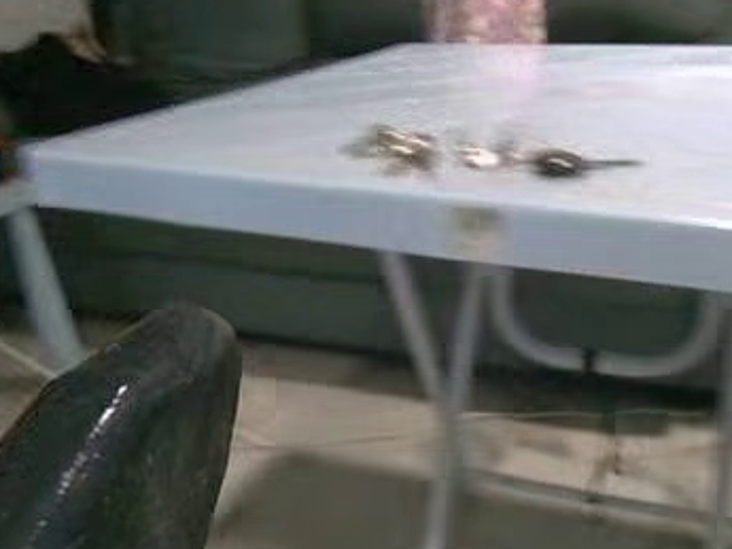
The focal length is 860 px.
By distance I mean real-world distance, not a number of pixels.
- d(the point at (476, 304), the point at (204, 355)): 957 mm
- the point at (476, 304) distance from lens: 1035 mm
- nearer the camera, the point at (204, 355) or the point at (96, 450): the point at (96, 450)
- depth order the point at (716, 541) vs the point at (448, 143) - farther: the point at (716, 541)
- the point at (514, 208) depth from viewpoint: 526 mm
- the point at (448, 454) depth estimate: 1041 mm
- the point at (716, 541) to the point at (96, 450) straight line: 961 mm
